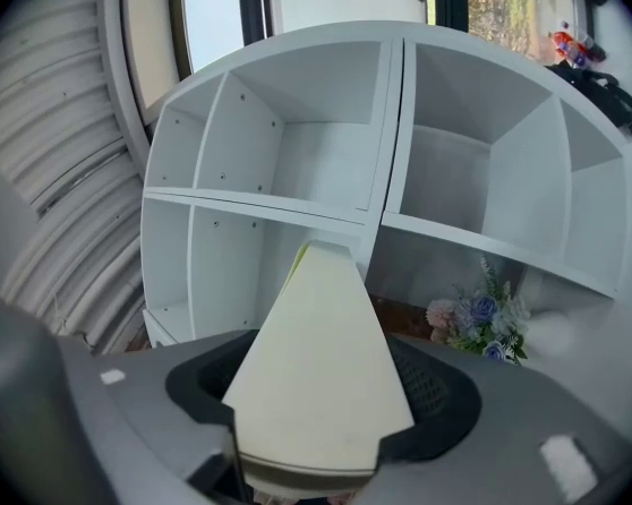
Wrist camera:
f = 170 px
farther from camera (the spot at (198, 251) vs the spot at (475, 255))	spot at (475, 255)
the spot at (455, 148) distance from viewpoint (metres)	0.322
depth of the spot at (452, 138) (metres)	0.308
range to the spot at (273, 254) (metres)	0.493
